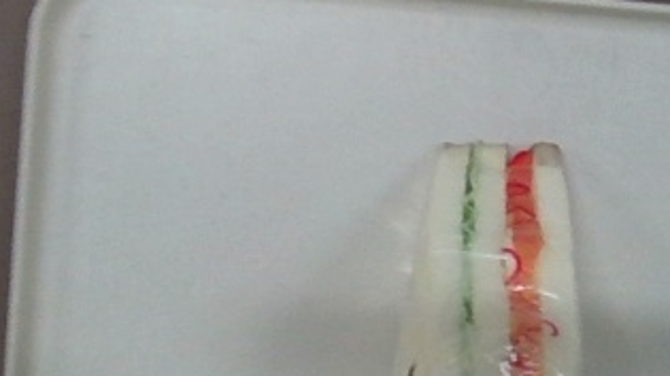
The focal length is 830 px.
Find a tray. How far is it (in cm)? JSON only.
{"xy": [218, 185], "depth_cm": 33.7}
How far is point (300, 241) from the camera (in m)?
0.336
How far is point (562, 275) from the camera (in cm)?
27.6
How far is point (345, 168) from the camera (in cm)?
33.3
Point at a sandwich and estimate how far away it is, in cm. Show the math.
Pixel: (492, 349)
Endpoints: (401, 327), (580, 354)
Span in pixels = sqrt((580 - 401)^2 + (354 - 327)^2) = 181 px
Real span: about 6.0 cm
Distance = focal length * real span / span in pixels = 830 * 6.0 / 181 = 27.5 cm
